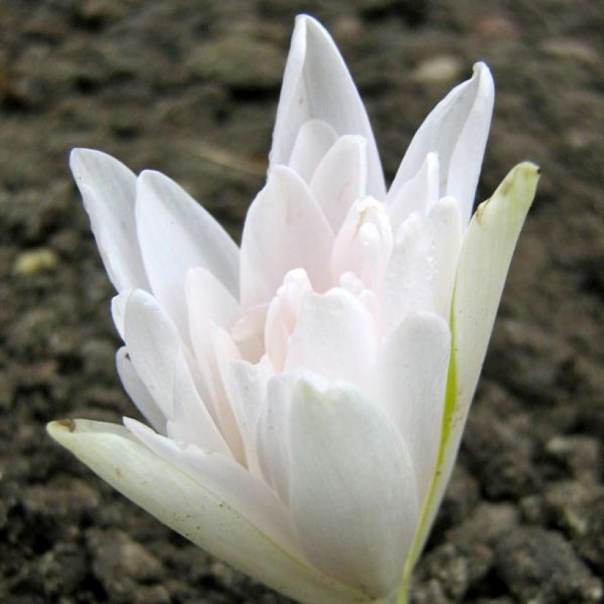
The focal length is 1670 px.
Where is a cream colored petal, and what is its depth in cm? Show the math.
Location: (477, 315)
Edges: (409, 569), (518, 165)
Apparent size = sqrt((518 - 409)**2 + (569 - 165)**2) = 418 px
Physical size ~ 5.0 cm
Distance = focal length * physical size / apparent size = 1670 * 5.0 / 418 = 20.0 cm
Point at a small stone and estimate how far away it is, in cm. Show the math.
Location: (437, 70)
Edges: (411, 76), (462, 65)
Apparent size = sqrt((462 - 411)**2 + (76 - 65)**2) = 52 px
Physical size ~ 1.2 cm
Distance = focal length * physical size / apparent size = 1670 * 1.2 / 52 = 38.5 cm
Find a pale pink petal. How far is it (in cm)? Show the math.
Location: (349, 487)
Edges: (327, 388), (384, 600)
Apparent size = sqrt((384 - 327)**2 + (600 - 388)**2) = 220 px
Physical size ~ 2.6 cm
Distance = focal length * physical size / apparent size = 1670 * 2.6 / 220 = 19.7 cm
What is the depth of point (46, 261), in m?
0.331
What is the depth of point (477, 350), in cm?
20.6
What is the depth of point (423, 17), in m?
0.396
